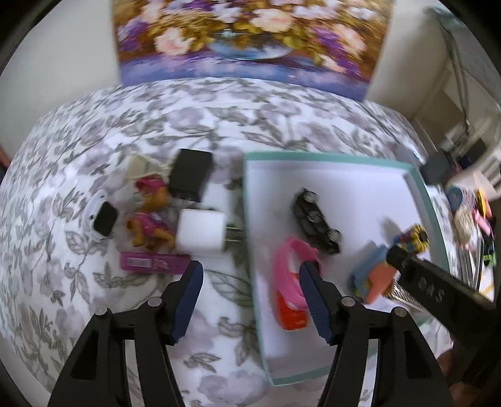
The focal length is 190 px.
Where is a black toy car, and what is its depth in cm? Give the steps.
Pixel: (316, 218)
Opposite edges: (301, 232), (324, 218)
Apparent size = √((324 − 301)² + (232 − 218)²) = 27 px
Real size ≈ 2.6 cm
Depth = focal length × real size / apparent size = 190 × 2.6 / 27 = 18.3 cm
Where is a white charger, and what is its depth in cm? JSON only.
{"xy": [202, 235], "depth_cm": 16.5}
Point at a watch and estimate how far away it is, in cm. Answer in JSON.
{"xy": [105, 218], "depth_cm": 17.0}
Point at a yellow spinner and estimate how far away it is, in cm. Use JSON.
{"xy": [414, 237], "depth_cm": 16.6}
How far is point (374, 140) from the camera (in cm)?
27.4
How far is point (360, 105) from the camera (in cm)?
33.8
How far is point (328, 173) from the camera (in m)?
0.23
